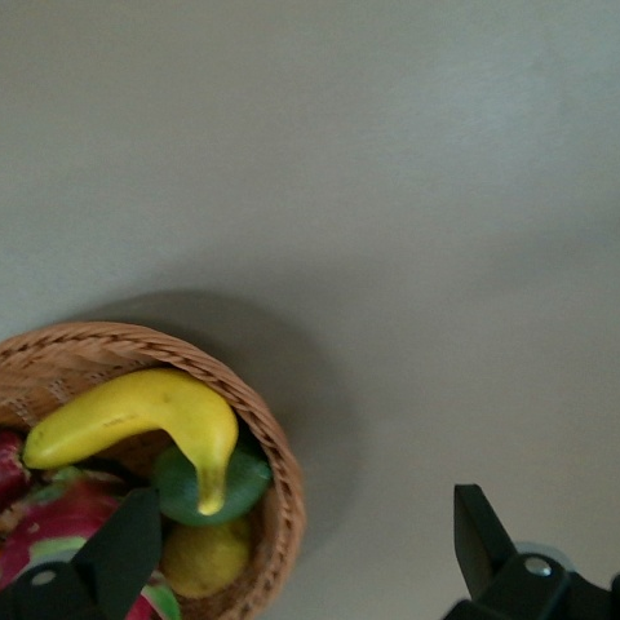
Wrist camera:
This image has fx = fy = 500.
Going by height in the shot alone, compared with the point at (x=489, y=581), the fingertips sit higher.
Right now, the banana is 16 centimetres from the gripper tips.
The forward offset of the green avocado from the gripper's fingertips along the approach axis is 14 centimetres.
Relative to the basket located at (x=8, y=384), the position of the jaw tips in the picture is lower.
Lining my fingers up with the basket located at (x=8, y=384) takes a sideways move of 20 centimetres left.
